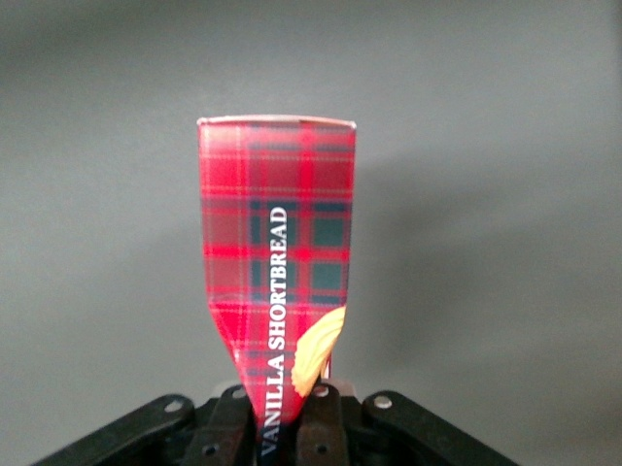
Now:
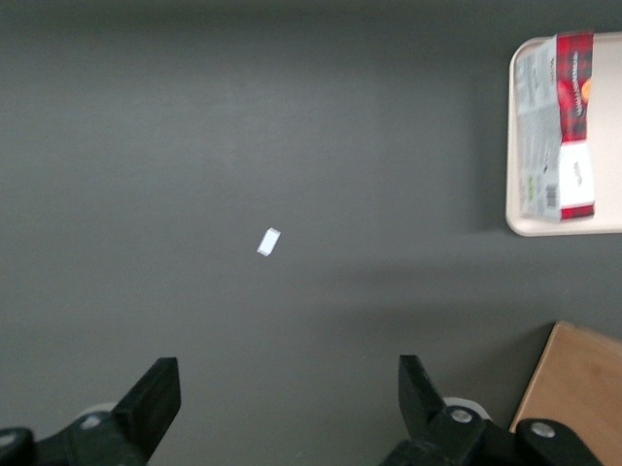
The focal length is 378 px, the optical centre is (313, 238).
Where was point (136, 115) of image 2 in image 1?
[94, 171]
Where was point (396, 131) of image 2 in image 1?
[459, 94]
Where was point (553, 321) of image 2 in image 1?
out of view
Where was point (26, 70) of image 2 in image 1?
out of view
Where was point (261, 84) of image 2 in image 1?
[250, 81]
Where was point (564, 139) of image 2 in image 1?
out of view
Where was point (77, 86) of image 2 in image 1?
[7, 154]
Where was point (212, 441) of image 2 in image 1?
out of view
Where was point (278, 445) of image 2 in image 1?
out of view
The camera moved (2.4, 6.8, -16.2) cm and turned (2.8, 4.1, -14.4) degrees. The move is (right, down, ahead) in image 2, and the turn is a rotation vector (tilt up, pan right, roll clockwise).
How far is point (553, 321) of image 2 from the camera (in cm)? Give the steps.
In image 1: out of view, so can't triangulate
Depth by eye ≈ 57.0 cm
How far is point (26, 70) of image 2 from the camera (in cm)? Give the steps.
In image 1: out of view, so can't triangulate
Depth by eye ≈ 52.9 cm
